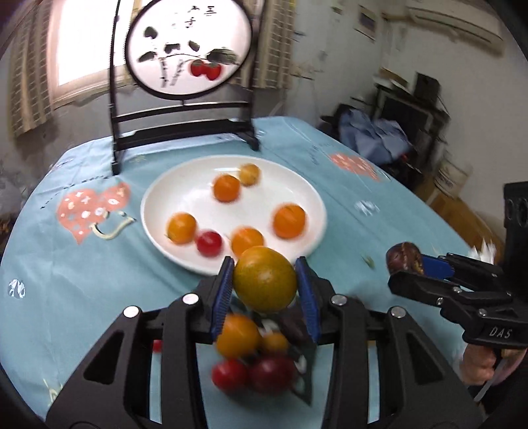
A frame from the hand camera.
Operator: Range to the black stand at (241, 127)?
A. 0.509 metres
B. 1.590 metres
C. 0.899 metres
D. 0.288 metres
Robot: A
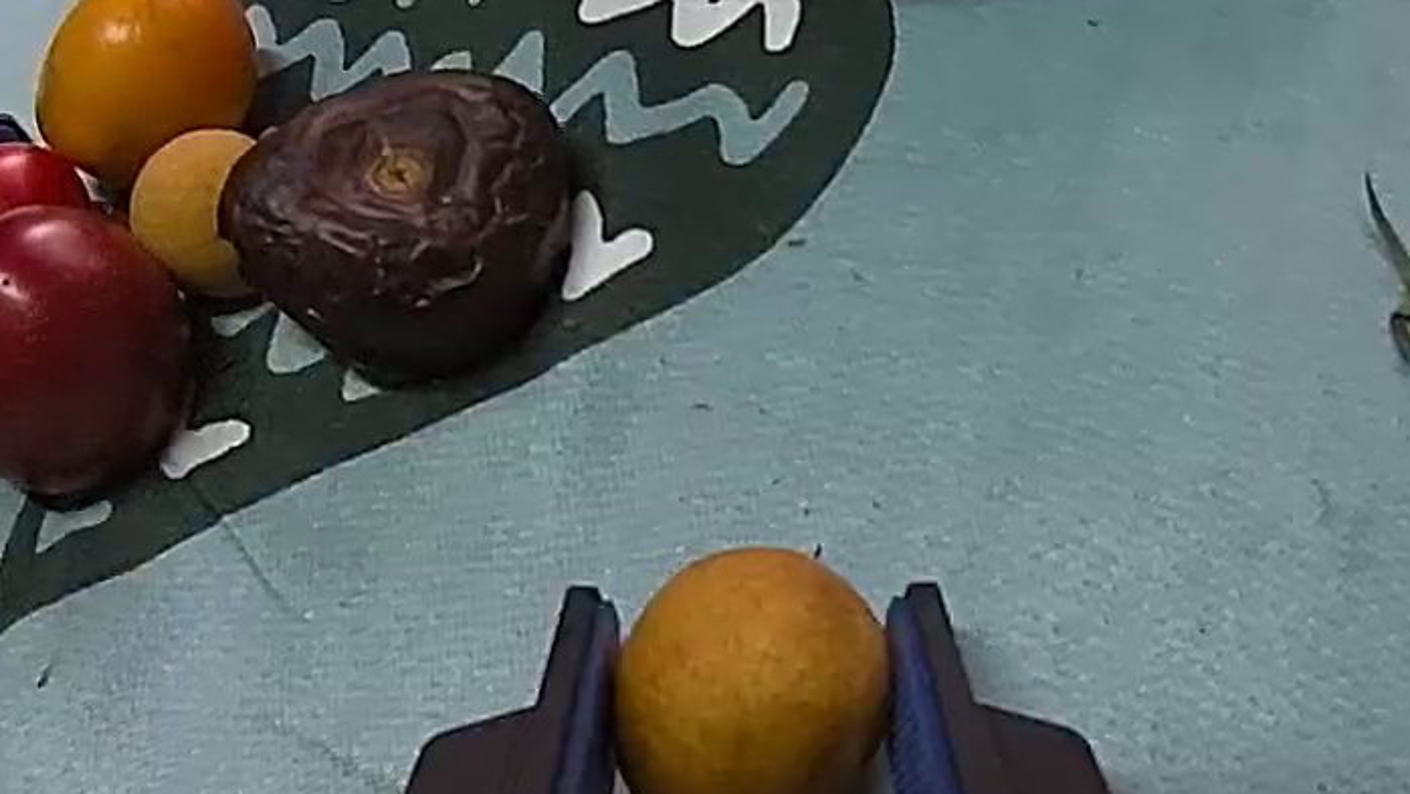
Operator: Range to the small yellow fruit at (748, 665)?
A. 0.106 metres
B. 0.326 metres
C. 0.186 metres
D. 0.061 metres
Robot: A
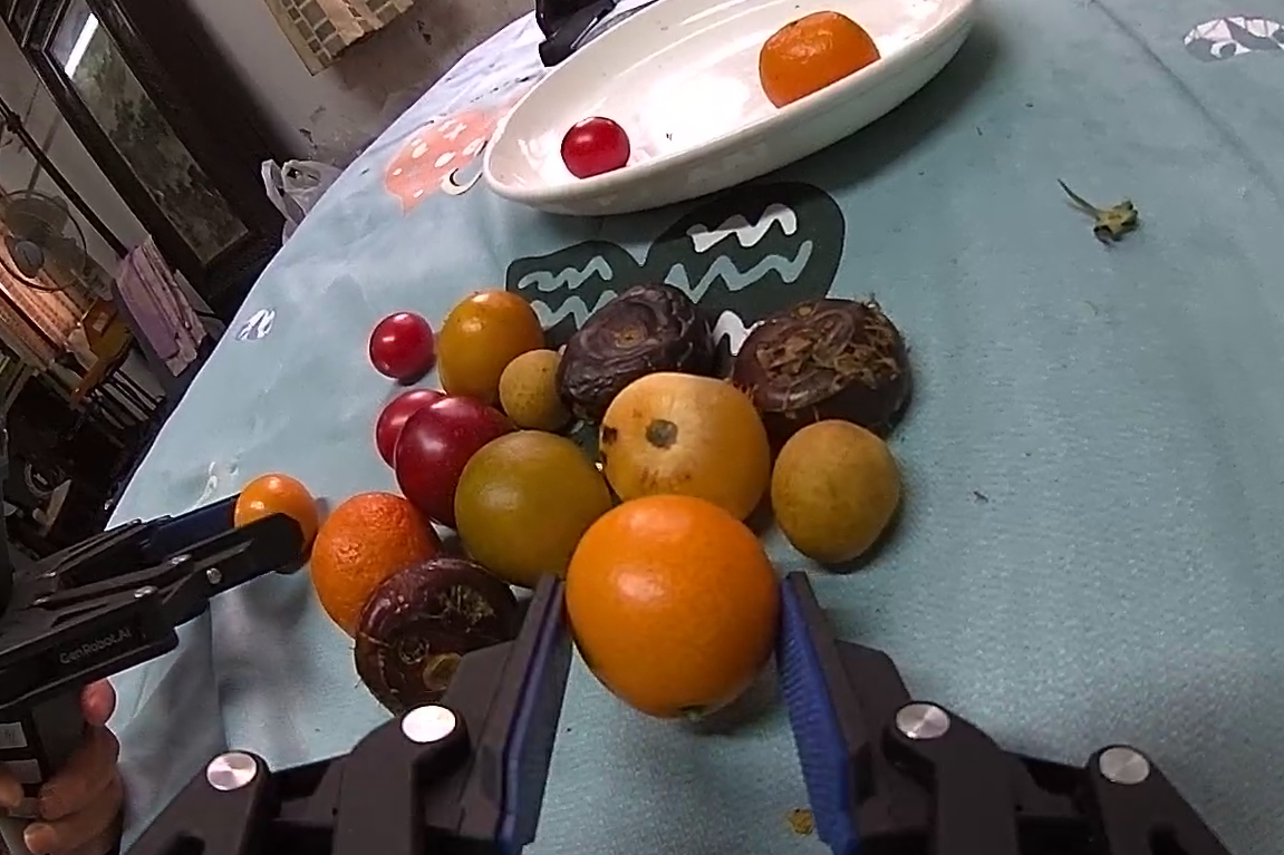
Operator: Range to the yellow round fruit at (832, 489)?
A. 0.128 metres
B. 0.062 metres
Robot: A
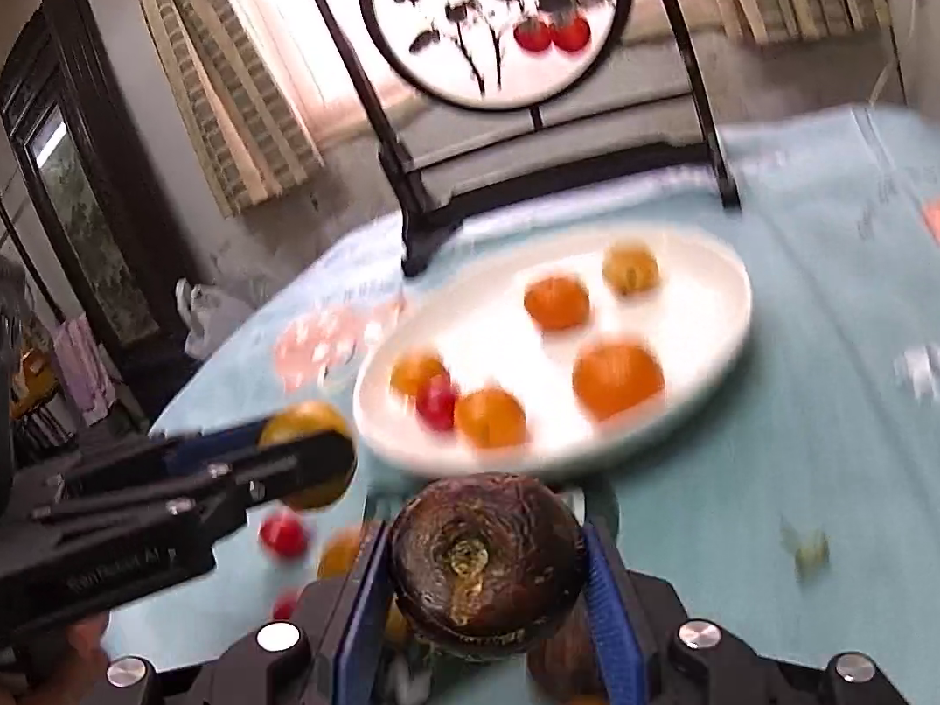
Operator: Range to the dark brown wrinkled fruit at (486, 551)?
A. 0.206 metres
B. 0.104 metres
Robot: B
